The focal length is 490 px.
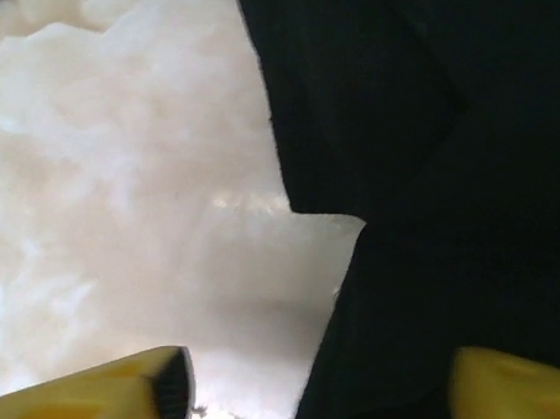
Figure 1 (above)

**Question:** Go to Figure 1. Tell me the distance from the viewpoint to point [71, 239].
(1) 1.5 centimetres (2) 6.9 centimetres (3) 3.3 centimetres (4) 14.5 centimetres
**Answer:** (4)

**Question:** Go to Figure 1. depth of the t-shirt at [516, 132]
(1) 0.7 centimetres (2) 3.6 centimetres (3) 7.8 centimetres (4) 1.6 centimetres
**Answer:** (3)

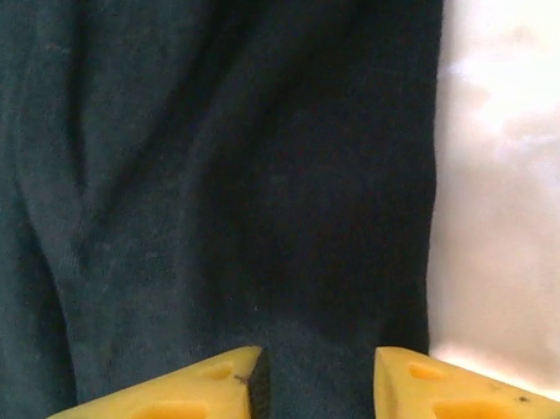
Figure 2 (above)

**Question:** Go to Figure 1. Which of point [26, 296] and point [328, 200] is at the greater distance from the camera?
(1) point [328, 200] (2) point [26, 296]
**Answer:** (2)

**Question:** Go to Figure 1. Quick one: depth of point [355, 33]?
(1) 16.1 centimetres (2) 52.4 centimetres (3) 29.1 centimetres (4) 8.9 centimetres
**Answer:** (4)

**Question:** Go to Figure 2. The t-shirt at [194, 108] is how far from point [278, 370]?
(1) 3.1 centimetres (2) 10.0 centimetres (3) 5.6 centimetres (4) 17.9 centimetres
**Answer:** (3)

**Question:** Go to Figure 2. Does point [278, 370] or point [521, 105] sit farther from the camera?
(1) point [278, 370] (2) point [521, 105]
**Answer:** (1)

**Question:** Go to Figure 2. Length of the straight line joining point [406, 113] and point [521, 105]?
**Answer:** 2.0 centimetres

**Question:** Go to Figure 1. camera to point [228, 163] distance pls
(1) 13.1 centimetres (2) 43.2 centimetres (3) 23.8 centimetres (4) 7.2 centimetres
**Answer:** (1)

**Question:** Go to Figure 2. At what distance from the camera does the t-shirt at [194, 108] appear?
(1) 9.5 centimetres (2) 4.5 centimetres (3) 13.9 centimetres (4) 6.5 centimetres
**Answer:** (1)

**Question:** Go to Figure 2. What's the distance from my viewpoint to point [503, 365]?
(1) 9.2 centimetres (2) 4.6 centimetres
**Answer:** (1)

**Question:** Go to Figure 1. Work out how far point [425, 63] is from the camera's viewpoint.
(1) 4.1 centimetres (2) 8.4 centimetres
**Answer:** (2)

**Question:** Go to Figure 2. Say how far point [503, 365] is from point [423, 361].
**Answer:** 2.2 centimetres

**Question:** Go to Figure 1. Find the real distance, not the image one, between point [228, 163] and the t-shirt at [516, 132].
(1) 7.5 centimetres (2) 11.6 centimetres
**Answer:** (1)

